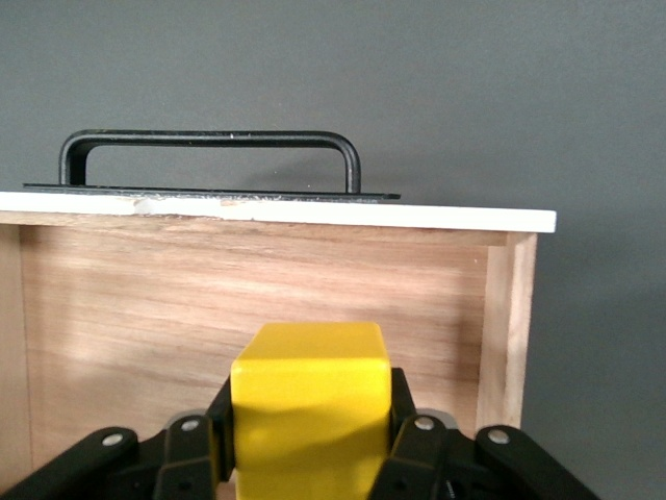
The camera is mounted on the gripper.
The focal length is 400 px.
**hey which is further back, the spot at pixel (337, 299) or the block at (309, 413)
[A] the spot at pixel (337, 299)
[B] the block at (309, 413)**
[A] the spot at pixel (337, 299)

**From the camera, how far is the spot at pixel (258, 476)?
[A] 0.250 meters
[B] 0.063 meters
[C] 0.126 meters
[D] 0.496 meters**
[C] 0.126 meters

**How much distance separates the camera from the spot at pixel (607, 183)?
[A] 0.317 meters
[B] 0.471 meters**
[A] 0.317 meters

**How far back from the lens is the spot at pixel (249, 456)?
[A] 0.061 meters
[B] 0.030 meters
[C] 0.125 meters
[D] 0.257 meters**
[C] 0.125 meters

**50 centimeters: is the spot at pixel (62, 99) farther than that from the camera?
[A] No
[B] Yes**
[A] No

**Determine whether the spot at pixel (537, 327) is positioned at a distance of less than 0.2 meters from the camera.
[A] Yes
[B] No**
[B] No

